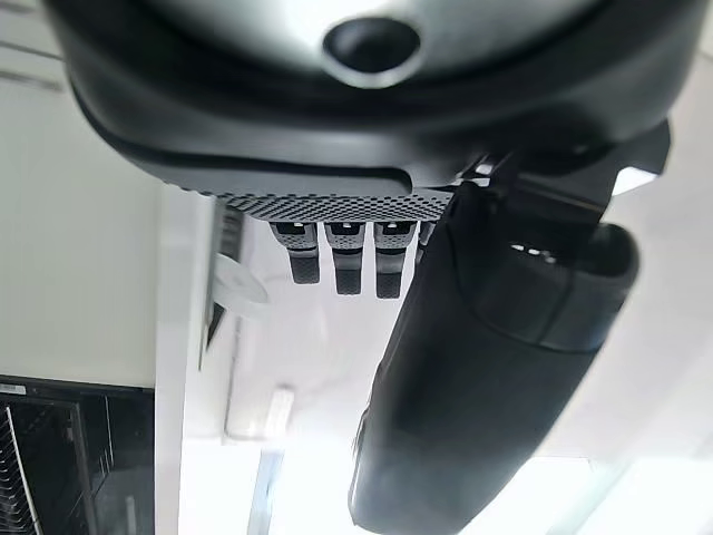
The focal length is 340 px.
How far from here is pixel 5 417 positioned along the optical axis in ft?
1.262

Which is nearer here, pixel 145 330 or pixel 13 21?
pixel 13 21

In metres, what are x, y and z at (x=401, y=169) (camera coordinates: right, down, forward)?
(0.006, -0.020, 0.062)

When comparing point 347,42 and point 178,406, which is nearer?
point 347,42

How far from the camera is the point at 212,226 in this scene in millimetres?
385

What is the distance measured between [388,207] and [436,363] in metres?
0.049

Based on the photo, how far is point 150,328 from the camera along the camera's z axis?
377 mm

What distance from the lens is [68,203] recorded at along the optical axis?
0.314 metres

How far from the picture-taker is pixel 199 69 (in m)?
0.047

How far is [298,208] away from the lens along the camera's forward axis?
4.02 inches

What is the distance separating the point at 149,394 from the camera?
0.412 m

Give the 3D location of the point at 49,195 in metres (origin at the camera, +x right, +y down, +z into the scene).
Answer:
(-0.294, -0.078, 0.308)

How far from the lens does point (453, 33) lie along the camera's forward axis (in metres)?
0.041

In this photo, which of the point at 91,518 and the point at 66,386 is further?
the point at 91,518

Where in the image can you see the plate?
[240, 284]

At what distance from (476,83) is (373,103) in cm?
1.5

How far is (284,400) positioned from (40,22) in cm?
98.0

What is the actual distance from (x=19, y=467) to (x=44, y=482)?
0.037 metres
